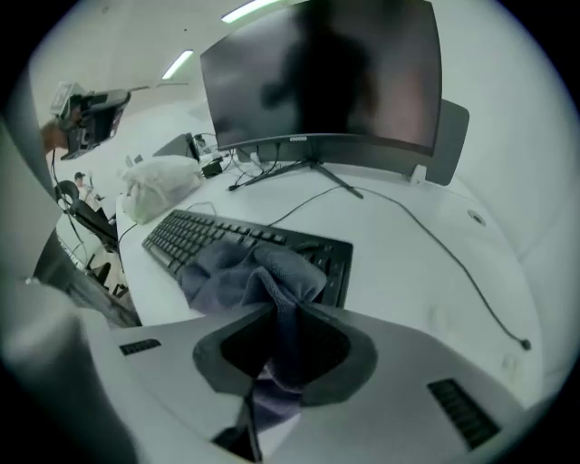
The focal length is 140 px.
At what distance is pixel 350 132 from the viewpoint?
9.66 inches

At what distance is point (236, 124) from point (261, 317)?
0.482 m

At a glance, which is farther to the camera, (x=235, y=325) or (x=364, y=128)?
(x=364, y=128)

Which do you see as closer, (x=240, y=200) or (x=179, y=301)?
(x=179, y=301)

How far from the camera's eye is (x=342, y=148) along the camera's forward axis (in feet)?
1.205

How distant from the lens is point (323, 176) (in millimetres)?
368

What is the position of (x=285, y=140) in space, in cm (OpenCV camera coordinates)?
(-0.9, -24.4, 31.4)

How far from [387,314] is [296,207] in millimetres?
230

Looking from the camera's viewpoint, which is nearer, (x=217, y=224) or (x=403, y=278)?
(x=403, y=278)

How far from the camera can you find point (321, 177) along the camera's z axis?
0.366m

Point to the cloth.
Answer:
[240, 272]

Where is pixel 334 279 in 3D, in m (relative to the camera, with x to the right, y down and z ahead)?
(0.048, 0.048, 0.135)

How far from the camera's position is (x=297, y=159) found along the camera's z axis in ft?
1.497

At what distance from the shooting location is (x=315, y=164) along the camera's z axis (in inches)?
15.34

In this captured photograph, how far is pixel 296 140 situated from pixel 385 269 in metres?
0.339

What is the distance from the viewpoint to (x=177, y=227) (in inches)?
9.79

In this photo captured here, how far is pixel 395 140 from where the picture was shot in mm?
212

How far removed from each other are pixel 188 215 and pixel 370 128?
444 mm
